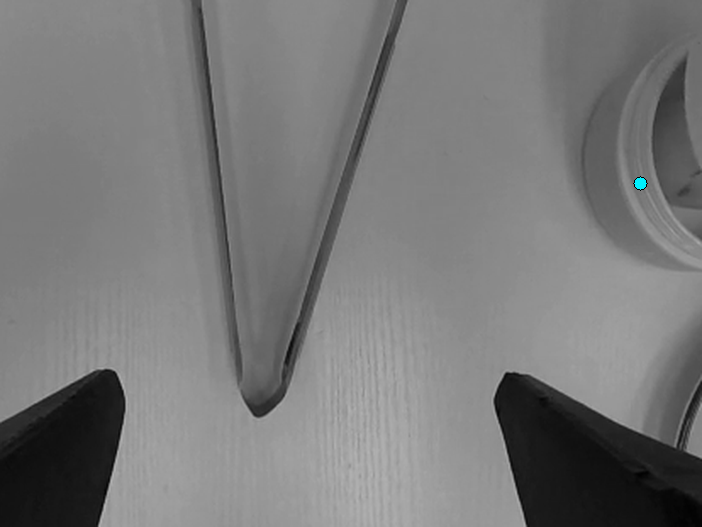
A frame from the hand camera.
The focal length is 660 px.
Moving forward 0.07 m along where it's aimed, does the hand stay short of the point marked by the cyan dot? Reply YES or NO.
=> YES.
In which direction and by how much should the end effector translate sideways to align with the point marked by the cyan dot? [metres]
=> Right 0.144 m.
